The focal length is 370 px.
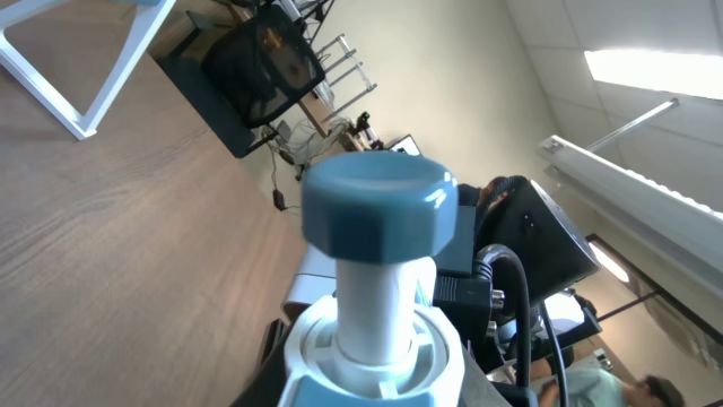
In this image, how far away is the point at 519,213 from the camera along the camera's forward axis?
0.637 ft

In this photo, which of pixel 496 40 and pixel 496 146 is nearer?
pixel 496 40

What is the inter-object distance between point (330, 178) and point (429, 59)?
435.9cm

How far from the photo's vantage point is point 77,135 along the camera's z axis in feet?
1.638

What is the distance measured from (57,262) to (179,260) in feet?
0.562

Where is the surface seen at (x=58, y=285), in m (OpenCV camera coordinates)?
(-0.308, 0.084, 0.377)

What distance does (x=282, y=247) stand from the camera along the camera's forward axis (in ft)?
2.861

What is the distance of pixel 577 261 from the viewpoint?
16.9 cm

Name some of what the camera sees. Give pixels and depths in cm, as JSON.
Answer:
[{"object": "blue hexagonal plunger knob", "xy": [379, 215], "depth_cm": 5.8}]

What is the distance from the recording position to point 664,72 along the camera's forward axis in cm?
269.1

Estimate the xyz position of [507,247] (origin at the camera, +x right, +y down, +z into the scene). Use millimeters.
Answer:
(80, 22, 191)

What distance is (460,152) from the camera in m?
4.428

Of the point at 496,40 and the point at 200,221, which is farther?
the point at 496,40

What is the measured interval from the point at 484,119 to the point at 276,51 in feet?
10.588

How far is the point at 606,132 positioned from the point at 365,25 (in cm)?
273.6

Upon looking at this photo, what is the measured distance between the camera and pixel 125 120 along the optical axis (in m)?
0.613

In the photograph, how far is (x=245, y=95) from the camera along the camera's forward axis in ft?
5.963

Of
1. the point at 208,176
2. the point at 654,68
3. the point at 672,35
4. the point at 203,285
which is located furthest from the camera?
the point at 654,68
